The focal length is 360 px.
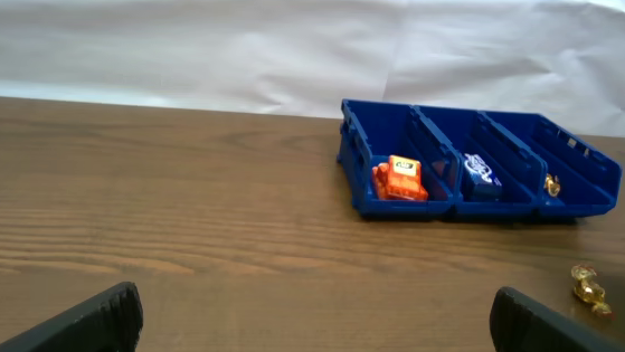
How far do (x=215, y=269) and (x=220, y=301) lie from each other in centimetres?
3.4

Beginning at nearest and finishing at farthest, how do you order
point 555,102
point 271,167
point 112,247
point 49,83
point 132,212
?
point 112,247, point 132,212, point 271,167, point 49,83, point 555,102

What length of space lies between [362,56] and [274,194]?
283 mm

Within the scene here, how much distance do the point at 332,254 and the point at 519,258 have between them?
0.649 ft

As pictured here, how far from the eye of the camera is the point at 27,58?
1.727 feet

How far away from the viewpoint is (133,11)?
506 millimetres

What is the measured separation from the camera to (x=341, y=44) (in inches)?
21.78

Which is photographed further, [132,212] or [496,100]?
[496,100]

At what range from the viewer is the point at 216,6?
0.511 metres

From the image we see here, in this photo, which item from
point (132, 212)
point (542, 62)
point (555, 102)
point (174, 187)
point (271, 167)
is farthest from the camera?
point (555, 102)

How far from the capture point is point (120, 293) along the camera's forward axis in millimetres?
91

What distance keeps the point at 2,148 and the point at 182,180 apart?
0.761 ft

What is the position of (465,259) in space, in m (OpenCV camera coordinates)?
(0.155, 0.085, 0.366)

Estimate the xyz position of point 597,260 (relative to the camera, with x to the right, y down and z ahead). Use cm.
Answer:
(30.6, 9.1, 38.9)

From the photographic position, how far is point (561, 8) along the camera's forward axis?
0.557 m

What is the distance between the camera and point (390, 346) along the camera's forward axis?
0.275 metres

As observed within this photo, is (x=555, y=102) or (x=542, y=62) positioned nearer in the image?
(x=542, y=62)

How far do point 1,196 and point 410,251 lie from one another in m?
0.422

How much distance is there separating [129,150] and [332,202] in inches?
10.78

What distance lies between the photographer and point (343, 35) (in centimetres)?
54.6

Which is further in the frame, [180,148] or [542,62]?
[542,62]

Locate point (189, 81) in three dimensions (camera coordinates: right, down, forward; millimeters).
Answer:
(-193, -150, 567)

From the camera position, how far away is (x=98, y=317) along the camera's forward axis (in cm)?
8.3
